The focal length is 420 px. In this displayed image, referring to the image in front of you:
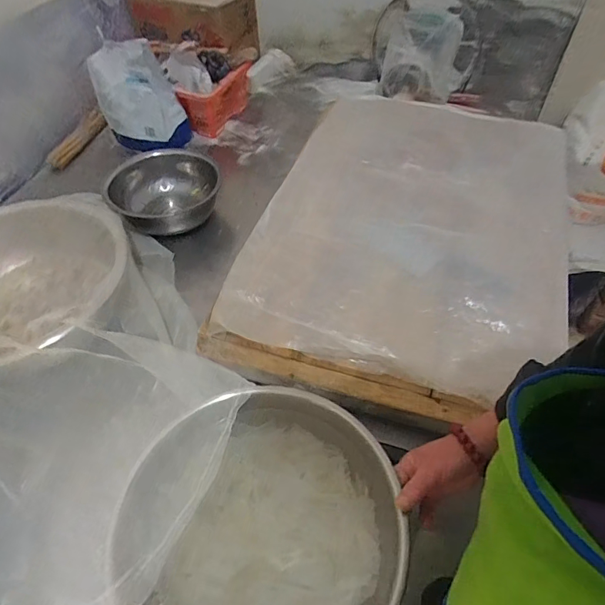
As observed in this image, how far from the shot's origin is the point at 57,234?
2.843 feet

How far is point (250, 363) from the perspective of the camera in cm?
67.0

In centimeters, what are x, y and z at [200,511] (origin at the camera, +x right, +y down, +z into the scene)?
(-12.9, 26.5, 52.6)

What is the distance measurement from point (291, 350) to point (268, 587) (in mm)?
317

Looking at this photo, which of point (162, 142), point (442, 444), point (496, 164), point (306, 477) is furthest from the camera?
point (162, 142)

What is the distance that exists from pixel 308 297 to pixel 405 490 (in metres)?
0.360

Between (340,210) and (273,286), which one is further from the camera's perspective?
(340,210)

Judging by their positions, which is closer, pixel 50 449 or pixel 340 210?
pixel 50 449

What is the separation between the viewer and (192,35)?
4.341ft

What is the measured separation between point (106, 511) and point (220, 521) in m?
0.136

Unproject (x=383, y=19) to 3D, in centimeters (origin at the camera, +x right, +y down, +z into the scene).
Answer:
(23.8, -83.3, 127.5)

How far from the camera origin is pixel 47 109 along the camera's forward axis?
3.972 ft

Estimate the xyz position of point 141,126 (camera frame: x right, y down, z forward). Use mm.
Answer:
(-429, -471, 1152)

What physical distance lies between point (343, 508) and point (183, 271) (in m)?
0.577

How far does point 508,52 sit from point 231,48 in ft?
2.791

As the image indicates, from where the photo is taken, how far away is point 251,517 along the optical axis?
0.532 meters

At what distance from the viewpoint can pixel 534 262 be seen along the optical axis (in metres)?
0.768

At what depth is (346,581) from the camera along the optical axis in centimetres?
48.1

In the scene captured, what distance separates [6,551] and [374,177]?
90.3 cm

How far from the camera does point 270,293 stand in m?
0.732

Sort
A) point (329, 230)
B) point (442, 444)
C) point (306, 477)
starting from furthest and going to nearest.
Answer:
point (329, 230), point (306, 477), point (442, 444)

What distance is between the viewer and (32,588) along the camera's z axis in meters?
0.458

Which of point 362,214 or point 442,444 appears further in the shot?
point 362,214
